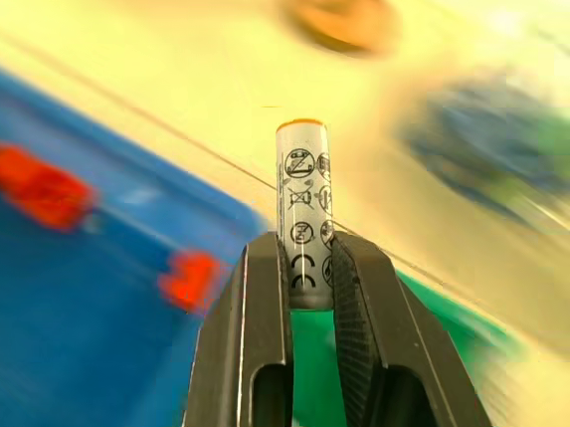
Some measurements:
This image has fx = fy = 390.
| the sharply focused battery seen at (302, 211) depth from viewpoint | 0.099 m |
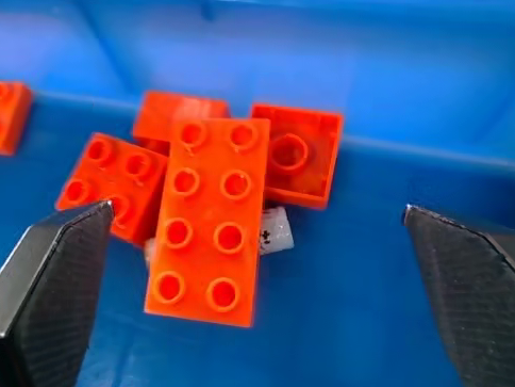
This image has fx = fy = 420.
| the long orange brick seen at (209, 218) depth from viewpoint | 0.118 m |
